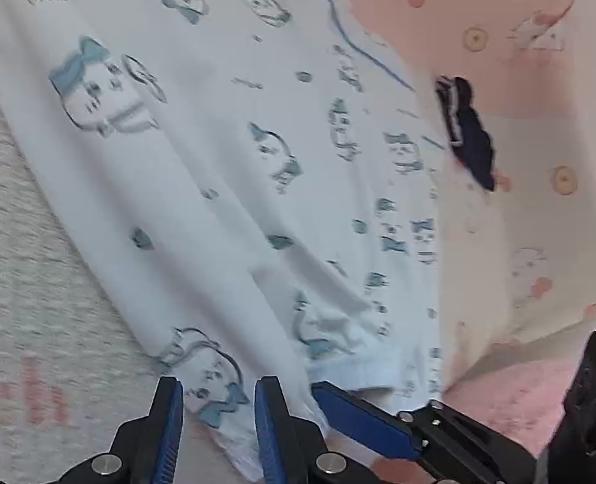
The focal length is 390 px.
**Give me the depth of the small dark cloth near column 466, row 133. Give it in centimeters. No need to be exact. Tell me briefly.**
The small dark cloth near column 466, row 133 appears at a camera distance of 54cm.

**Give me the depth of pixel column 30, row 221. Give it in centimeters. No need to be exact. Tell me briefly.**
Pixel column 30, row 221 appears at a camera distance of 11cm.

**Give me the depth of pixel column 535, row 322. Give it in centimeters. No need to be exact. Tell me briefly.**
Pixel column 535, row 322 appears at a camera distance of 61cm.

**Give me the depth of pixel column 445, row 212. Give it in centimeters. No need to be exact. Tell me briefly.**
Pixel column 445, row 212 appears at a camera distance of 43cm.

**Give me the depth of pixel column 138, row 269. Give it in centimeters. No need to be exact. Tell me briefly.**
Pixel column 138, row 269 appears at a camera distance of 13cm.

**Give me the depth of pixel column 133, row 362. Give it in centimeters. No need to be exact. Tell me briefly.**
Pixel column 133, row 362 appears at a camera distance of 13cm.

